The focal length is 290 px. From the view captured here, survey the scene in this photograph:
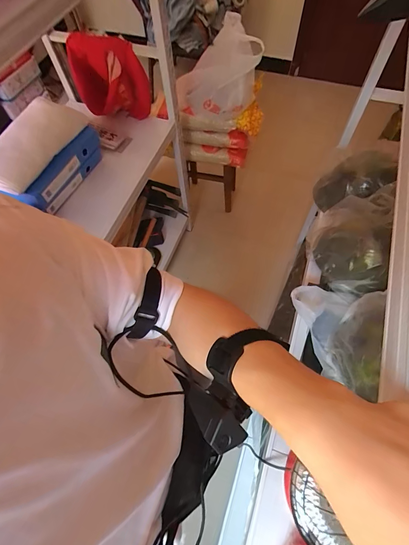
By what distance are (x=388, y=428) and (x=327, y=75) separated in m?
2.69

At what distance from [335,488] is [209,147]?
4.656 ft

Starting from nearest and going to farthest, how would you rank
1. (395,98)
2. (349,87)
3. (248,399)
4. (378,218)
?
(248,399), (378,218), (395,98), (349,87)

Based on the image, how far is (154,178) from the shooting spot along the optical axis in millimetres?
1486

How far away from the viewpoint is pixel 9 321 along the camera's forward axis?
21.3cm

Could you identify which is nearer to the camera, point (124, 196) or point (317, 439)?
point (317, 439)

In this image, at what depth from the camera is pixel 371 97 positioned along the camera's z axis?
807 mm

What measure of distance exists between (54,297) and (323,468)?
0.24m

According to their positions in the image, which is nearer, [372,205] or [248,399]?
[248,399]

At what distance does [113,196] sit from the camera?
3.361 ft

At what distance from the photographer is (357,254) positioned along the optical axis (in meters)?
0.69

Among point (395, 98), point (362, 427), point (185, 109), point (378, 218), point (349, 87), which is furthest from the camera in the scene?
point (349, 87)

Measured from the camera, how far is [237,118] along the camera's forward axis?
48.49 inches

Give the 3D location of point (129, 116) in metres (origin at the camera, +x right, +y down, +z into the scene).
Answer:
(-0.297, -0.617, 1.149)

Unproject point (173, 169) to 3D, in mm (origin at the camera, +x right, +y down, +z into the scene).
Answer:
(-156, -516, 1455)

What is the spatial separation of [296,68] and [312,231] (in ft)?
5.94

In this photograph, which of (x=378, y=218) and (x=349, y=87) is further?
(x=349, y=87)

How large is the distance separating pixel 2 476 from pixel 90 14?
265.5 cm

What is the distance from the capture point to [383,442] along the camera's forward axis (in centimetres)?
16.6

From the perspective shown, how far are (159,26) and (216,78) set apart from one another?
0.28m

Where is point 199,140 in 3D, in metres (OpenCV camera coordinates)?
(-0.026, -0.629, 1.384)

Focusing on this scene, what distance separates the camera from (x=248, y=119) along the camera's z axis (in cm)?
123.7

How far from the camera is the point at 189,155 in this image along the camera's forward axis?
4.768 feet
